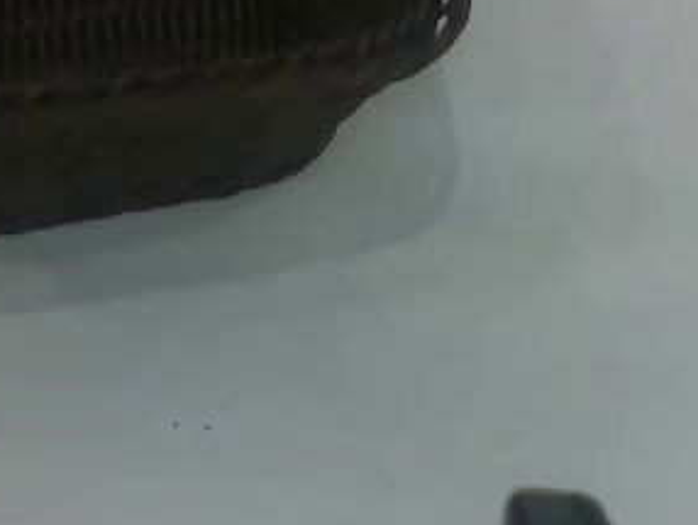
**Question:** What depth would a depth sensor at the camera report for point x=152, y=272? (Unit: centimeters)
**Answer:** 47.0 cm.

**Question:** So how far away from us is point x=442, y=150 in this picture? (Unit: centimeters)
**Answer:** 50.1 cm.

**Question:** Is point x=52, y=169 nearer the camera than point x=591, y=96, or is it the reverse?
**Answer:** Point x=52, y=169.

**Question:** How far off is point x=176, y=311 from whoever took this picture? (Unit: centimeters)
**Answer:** 46.3 cm.

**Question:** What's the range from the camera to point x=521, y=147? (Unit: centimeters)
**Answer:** 50.4 cm.

